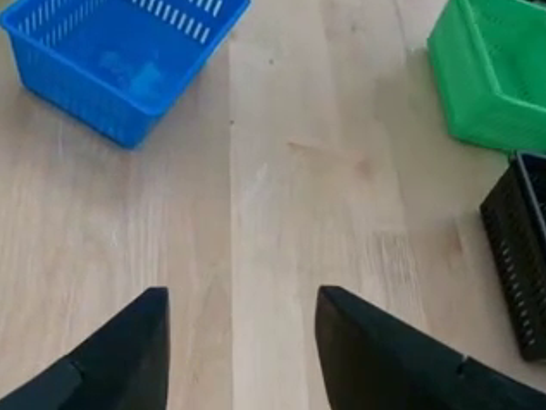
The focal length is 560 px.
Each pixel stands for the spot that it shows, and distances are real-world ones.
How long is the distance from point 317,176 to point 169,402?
20.3cm

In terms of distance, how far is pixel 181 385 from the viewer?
29.6 centimetres

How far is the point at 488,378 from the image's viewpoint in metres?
0.073

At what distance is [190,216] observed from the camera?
0.356 metres

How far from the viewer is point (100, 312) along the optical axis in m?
0.297

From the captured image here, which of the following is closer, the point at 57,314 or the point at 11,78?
the point at 57,314

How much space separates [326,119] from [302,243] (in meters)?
0.125

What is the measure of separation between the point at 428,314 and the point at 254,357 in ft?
0.449

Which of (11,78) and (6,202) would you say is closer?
(6,202)

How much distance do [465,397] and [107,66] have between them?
0.374 metres

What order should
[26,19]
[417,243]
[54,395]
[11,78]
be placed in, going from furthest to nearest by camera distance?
[417,243] → [11,78] → [26,19] → [54,395]

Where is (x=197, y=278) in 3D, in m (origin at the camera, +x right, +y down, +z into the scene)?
(-0.046, 0.044, 0.334)

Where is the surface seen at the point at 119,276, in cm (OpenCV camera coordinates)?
(-8.9, 4.1, 31.3)

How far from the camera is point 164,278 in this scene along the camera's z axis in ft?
1.066

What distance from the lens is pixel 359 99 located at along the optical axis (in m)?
0.492

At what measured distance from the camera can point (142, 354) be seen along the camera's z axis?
7.3 cm

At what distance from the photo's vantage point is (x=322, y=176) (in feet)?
1.395

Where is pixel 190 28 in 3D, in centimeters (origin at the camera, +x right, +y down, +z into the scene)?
(-6.5, -13.6, 42.9)

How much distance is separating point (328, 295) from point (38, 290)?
0.231m

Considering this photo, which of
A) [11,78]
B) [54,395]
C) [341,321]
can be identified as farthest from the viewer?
[11,78]

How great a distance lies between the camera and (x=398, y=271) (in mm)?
406

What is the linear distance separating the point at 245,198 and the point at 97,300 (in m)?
0.128

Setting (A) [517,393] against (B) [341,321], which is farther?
(B) [341,321]
